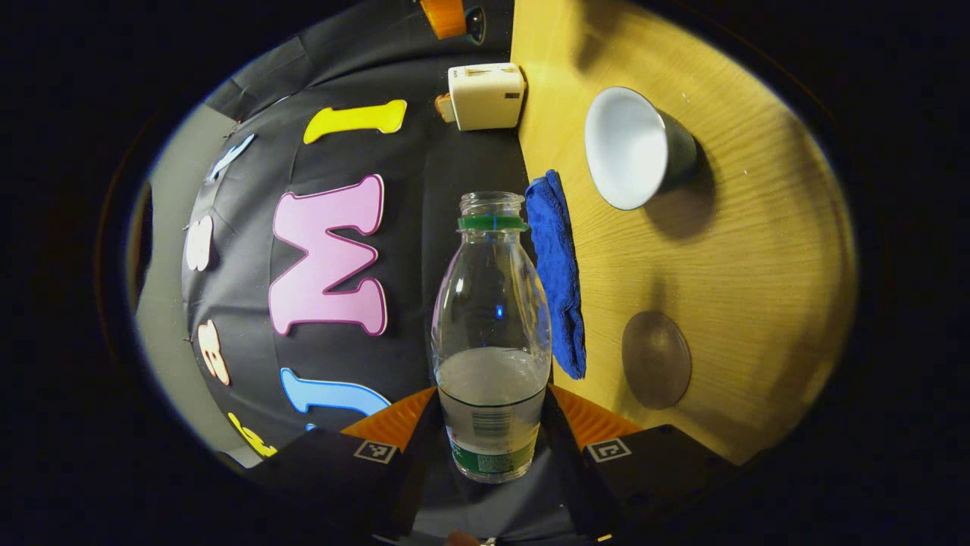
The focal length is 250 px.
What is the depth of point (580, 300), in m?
0.273
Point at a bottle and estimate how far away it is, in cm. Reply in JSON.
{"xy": [489, 323], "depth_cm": 9.4}
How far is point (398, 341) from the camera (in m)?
0.426
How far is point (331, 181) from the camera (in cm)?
44.0
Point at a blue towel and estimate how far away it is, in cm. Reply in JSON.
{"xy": [547, 209], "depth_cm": 31.6}
